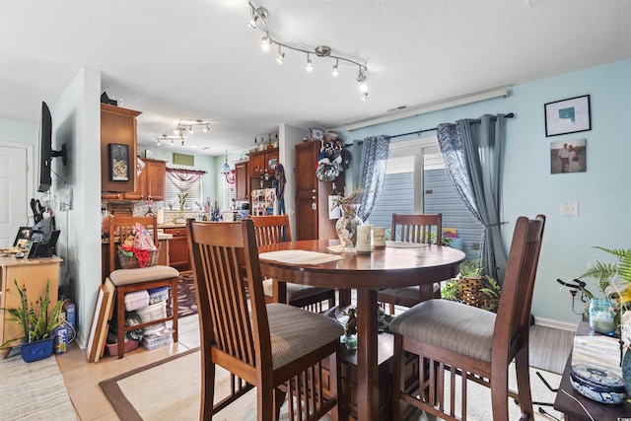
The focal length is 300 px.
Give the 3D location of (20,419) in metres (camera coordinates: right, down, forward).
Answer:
(-1.64, 1.16, 1.65)

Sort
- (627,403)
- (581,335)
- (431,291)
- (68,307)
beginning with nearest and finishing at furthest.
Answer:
(627,403)
(581,335)
(431,291)
(68,307)

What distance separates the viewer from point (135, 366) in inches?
87.3

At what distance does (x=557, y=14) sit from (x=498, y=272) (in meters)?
2.23

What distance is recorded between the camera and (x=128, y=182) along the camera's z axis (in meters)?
2.75

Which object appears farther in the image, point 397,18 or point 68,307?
point 68,307

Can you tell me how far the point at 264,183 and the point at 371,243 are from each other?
11.2 ft

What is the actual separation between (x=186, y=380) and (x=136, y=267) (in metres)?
1.13

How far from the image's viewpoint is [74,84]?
2680 millimetres

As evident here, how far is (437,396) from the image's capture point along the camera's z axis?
1593 millimetres

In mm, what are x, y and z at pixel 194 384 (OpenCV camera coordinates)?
(-799, 1147, 1960)

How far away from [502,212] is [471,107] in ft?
3.94

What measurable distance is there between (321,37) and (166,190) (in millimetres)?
4804

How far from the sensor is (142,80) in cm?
273

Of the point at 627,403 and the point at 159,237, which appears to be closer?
the point at 627,403

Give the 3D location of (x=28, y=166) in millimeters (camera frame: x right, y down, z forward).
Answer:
(-3779, -583, 3898)

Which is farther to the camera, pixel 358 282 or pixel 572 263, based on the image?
pixel 572 263

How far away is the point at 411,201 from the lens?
12.7 feet

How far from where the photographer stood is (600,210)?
103 inches

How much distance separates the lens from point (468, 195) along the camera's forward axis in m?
3.29

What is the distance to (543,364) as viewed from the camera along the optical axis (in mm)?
2141

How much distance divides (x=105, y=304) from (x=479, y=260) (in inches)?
137

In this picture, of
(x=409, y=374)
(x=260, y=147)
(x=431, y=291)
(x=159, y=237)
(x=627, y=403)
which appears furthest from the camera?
(x=260, y=147)
